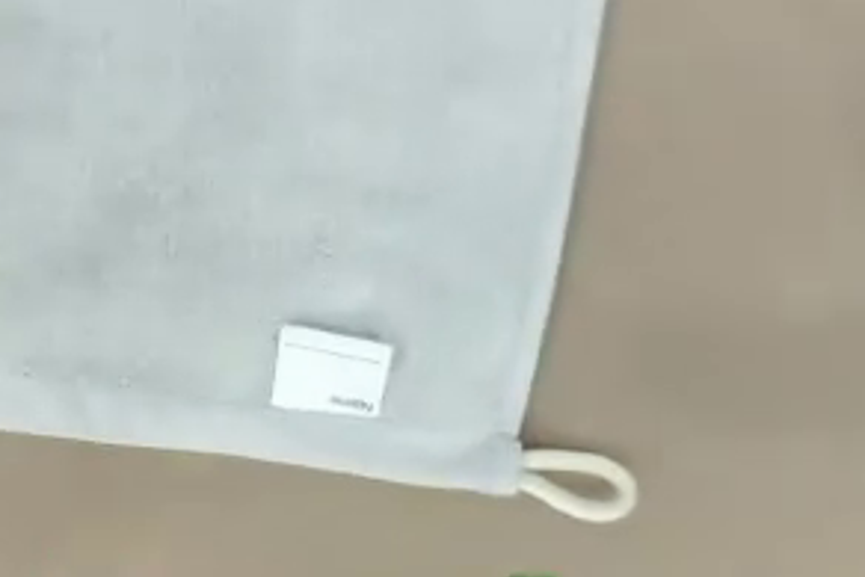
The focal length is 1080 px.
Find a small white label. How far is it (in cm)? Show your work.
Location: (324, 371)
Edges: (278, 366), (386, 381)
Span in pixels = √((386 − 278)² + (381 − 366)²) = 109 px
Real span ≈ 3.1 cm
Depth = focal length × real span / span in pixels = 1080 × 3.1 / 109 = 30.7 cm
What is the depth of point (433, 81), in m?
0.28
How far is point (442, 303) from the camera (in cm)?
29.7
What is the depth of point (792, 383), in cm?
30.2
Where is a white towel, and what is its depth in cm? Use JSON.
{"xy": [16, 19], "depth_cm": 27.7}
